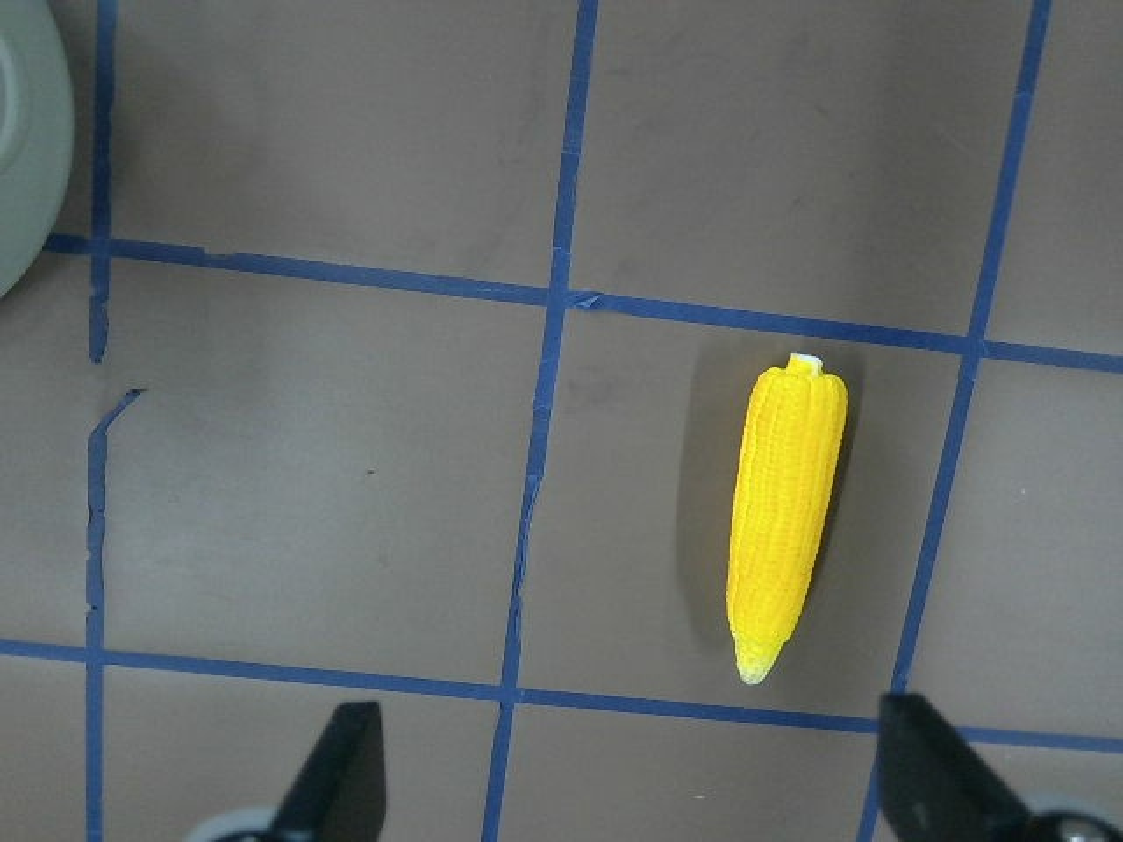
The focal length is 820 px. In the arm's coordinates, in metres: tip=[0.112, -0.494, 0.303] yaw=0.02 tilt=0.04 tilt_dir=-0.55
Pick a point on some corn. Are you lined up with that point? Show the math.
Corn: at (785, 509)
Where the gripper would land: (568, 451)
Gap right in the image ≈ 0.112 m
Gap up in the image ≈ -0.026 m
Image right, in the arm's axes = (cos(yaw), sin(yaw)) = (cos(0.02), sin(0.02)) = (1.000, 0.020)
Image up, in the arm's axes = (-sin(yaw), cos(yaw)) = (-0.020, 1.000)
Move = gap right × image right + gap up × image up = 0.112 × (1.000, 0.020) + (-0.026) × (-0.020, 1.000) = (0.113, -0.024) m
New position = tip + move = (0.112, -0.494) + (0.113, -0.024) = (0.225, -0.518) m
Length of the move = √(0.113² + (-0.024)²) = 0.116 m
Lined up (within 0.02 m)? 0.116 ≥ 0.02, so no
